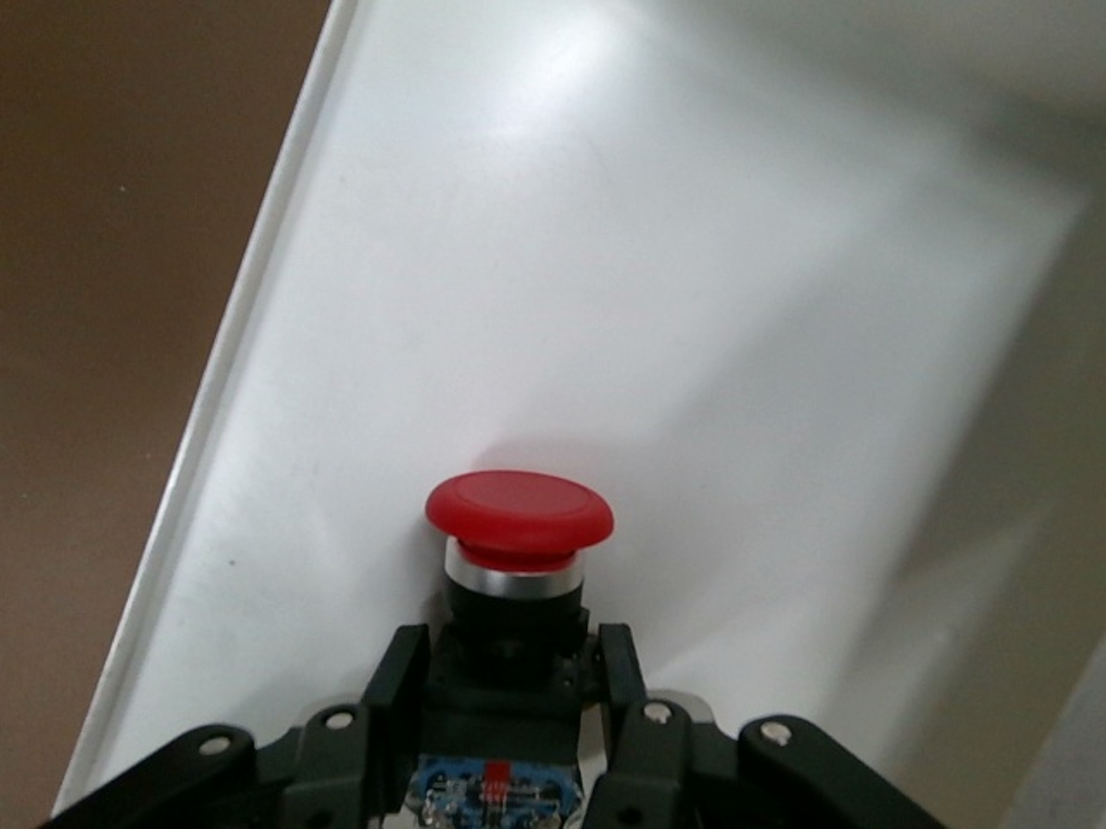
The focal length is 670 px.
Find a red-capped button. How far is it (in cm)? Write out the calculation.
Pixel: (515, 518)
Opposite edges: (431, 520), (612, 520)
Apparent span = 612 − 431 = 181 px
True span ≈ 3.8 cm
Distance from the camera = focal length × true span ÷ apparent span = 670 × 3.8 ÷ 181 = 14.1 cm
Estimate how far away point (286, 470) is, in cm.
15.6
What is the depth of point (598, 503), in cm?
14.4
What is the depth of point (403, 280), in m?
0.150
